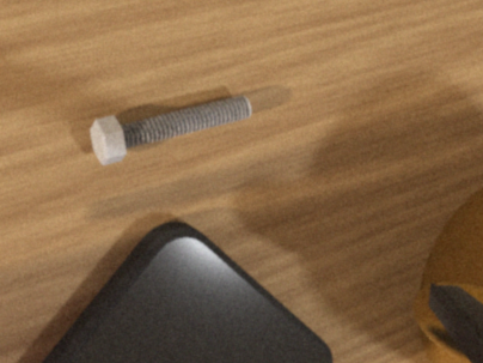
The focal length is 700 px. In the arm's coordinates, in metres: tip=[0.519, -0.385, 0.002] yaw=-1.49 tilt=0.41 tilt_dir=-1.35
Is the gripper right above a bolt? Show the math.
Bolt: pixel (163, 127)
Going straight down, the gripper lands at: (107, 228)
Error right in the image ≈ 0.011 m
Error up in the image ≈ 0.025 m
Image right, in the arm's axes = (cos(yaw), sin(yaw)) = (cos(-1.49), sin(-1.49)) = (0.081, -0.997)
Image up, in the arm's axes = (-sin(yaw), cos(yaw)) = (0.997, 0.081)
Move = error right × image right + error up × image up = 0.011 × (0.081, -0.997) + 0.025 × (0.997, 0.081) = (0.026, -0.009) m
Target = tip + move = (0.519, -0.385) + (0.026, -0.009) = (0.545, -0.394) m
Distance to move = √(0.026² + (-0.009)²) = 0.028 m
Lined up (within 0.02 m)? 0.028 ≥ 0.02, so no
